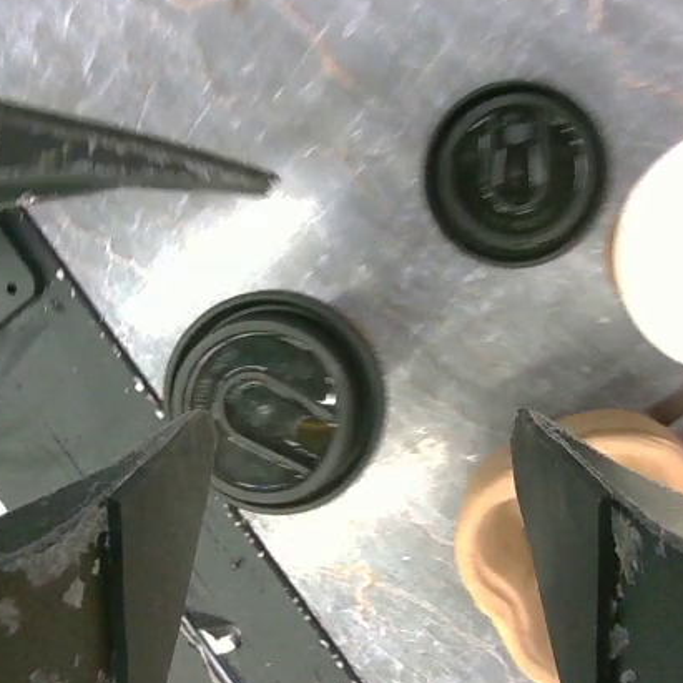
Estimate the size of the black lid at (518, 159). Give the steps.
Physical size ≈ 8.4 cm
Edges: (490, 260), (540, 85)
Apparent size = sqrt((540 - 490)^2 + (260 - 85)^2) = 182 px
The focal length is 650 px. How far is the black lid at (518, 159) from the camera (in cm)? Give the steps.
Distance from the camera = focal length * physical size / apparent size = 650 * 8.4 / 182 = 30.0 cm
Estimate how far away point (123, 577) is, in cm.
9.5
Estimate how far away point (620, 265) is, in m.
0.216
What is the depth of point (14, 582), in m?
0.066
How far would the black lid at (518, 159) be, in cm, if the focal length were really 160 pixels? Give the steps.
Distance from the camera = focal length * physical size / apparent size = 160 * 8.4 / 182 = 7.4 cm
